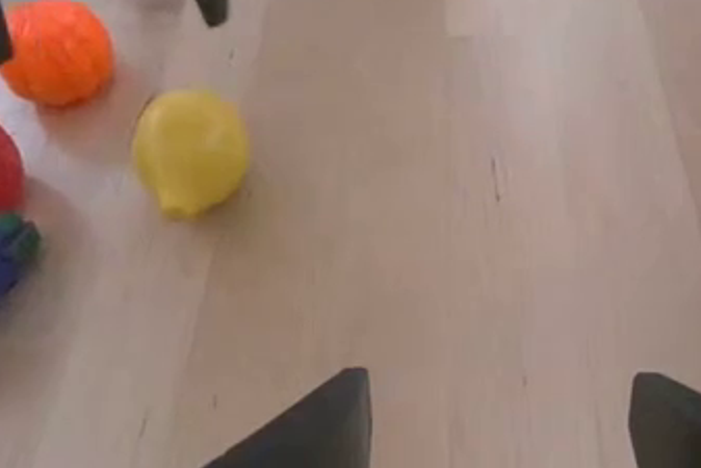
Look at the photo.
Would a 40 cm advance of the gripper leave its fingertips short of the spot where they're even with the yellow lemon at 190,140? Return JSON.
Answer: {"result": false}
Seen in this image, does the yellow lemon at 190,140 lie right or left of the gripper? Return JSON.
Answer: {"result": "left"}
